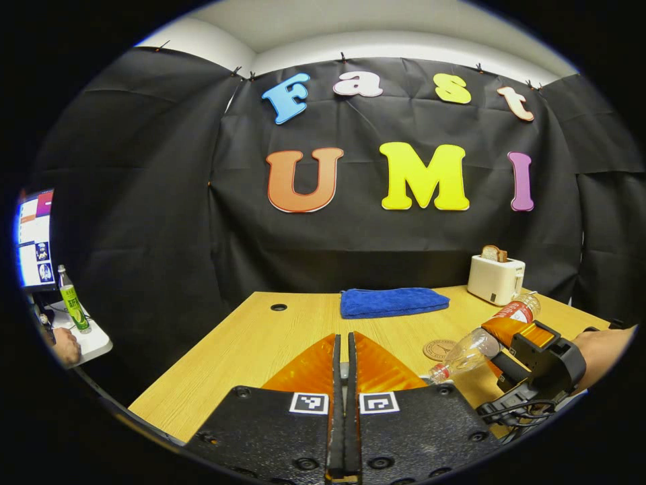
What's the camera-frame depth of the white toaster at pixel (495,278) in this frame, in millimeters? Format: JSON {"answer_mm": 503}
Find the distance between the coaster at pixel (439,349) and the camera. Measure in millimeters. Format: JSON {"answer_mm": 349}
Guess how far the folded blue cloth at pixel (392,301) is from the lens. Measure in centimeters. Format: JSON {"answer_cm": 58.2}
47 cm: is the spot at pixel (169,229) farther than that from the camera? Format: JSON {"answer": true}
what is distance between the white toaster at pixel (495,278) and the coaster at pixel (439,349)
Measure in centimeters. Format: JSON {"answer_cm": 35.8}
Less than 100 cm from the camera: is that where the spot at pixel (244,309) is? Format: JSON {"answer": true}
